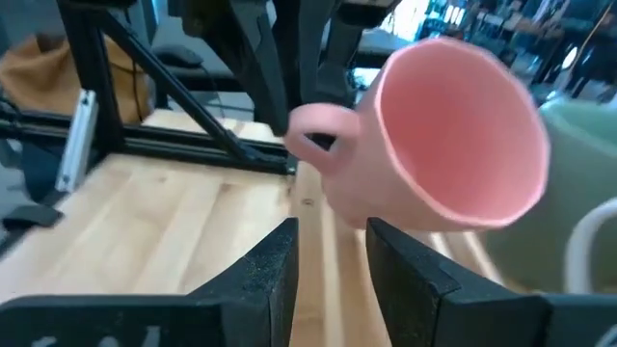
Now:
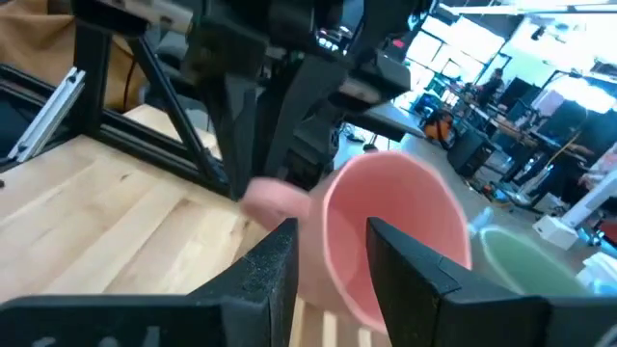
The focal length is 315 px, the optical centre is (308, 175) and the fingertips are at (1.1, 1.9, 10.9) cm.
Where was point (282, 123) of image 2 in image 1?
[304, 43]
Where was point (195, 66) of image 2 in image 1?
[197, 13]
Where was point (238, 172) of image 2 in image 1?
[273, 109]
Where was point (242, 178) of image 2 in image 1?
[280, 116]
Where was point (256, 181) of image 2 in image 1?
[296, 109]
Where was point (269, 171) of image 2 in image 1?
[305, 101]
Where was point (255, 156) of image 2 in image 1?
[288, 88]
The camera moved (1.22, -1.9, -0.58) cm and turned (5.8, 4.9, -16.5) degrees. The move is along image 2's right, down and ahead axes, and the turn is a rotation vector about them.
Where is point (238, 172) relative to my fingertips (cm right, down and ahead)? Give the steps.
Same point in image 1: (273, 109)
Lens distortion: small
Without the rotation = (273, 109) rotated by (-5.8, -4.9, 16.5) degrees = (262, 130)
Shift in y = 130 − 172 = -42 px
Pixels from centre = 130 − 175 = -45 px
Depth = (focal length × move down − pixels from centre × move ahead) ÷ shift = (315 × (-1.9) − (-45) × (-0.58)) ÷ (-42) = (-598.5 − 26.1) ÷ (-42) = -624.6 ÷ (-42) = 14.9 cm
Right of the camera = (x − centre x) × depth ÷ focal length = (238 − 308) × 14.9 ÷ 315 = -3.3 cm
Down from the camera = (y − centre y) × depth ÷ focal length = (172 − 175) × 14.9 ÷ 315 = -0.1 cm
Offset = (right, down, depth) − fingertips = (-3.3, -0.1, 14.9) − (1.1, 1.9, 10.9) = (-4.4, -2.0, 4.0) cm
Is that point where the fingertips would close? no
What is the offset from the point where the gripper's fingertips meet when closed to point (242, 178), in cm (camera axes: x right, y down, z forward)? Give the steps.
Same point in image 1: (280, 116)
Lens distortion: small
Without the rotation = (280, 116) rotated by (-5.8, -4.9, 16.5) degrees = (267, 138)
Shift in y = 138 − 178 = -40 px
Pixels from centre = 138 − 175 = -37 px
Depth = (focal length × move down − pixels from centre × move ahead) ÷ shift = (315 × (-1.9) − (-37) × (-0.58)) ÷ (-40) = (-598.5 − 21.46) ÷ (-40) = -619.96 ÷ (-40) = 15.5 cm
Right of the camera = (x − centre x) × depth ÷ focal length = (242 − 308) × 15.5 ÷ 315 = -3.2 cm
Down from the camera = (y − centre y) × depth ÷ focal length = (178 − 175) × 15.5 ÷ 315 = 0.1 cm
Offset = (right, down, depth) − fingertips = (-3.2, 0.1, 15.5) − (1.1, 1.9, 10.9) = (-4.3, -1.8, 4.6) cm
Is that point where the fingertips would close? no
